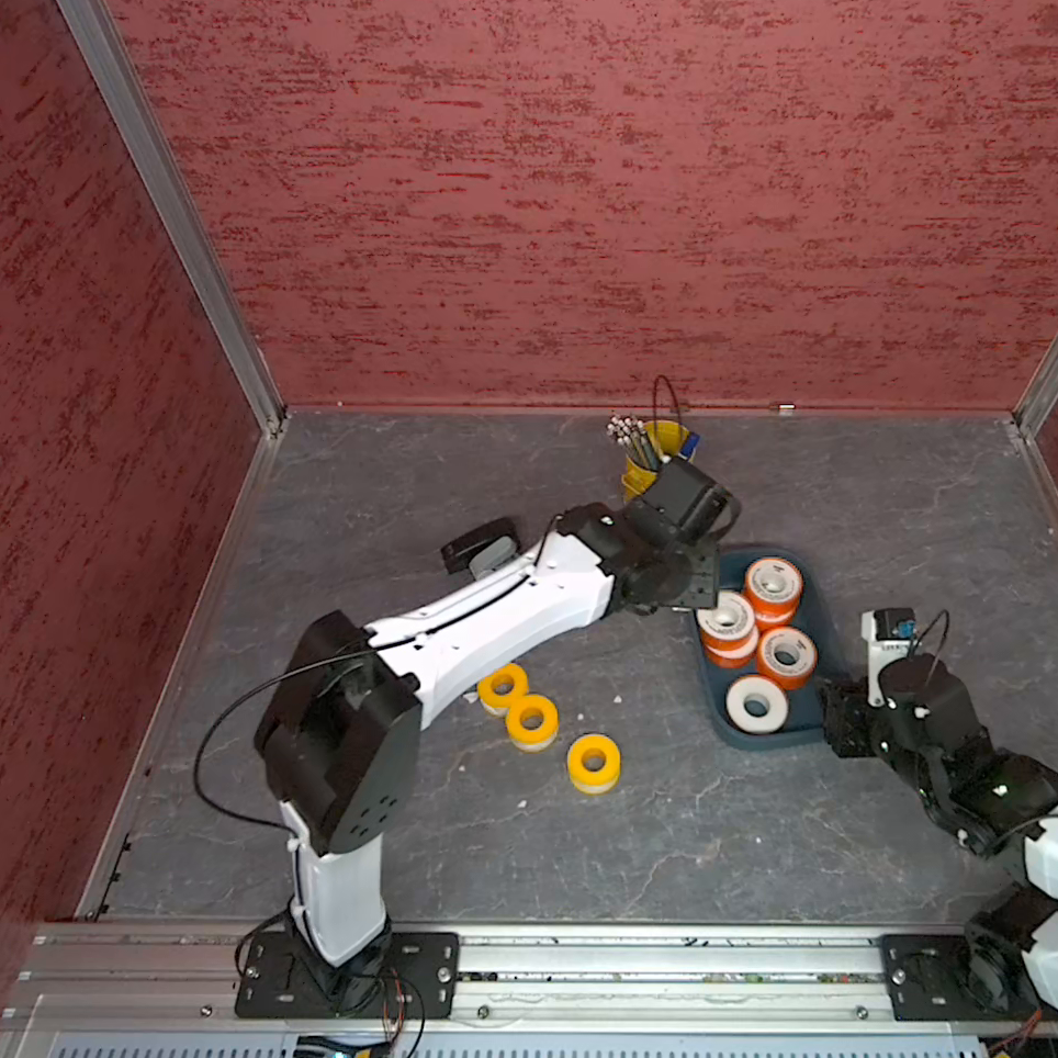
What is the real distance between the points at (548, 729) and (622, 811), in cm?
12.1
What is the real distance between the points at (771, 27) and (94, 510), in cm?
88.4
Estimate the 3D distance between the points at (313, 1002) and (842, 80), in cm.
104.7
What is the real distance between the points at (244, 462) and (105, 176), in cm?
45.2
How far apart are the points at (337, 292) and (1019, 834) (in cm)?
100.8
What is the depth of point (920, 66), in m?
0.86
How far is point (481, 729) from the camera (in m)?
0.91
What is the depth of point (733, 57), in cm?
85.3
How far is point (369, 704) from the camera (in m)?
0.46
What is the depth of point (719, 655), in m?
0.95
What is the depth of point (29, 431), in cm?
75.9
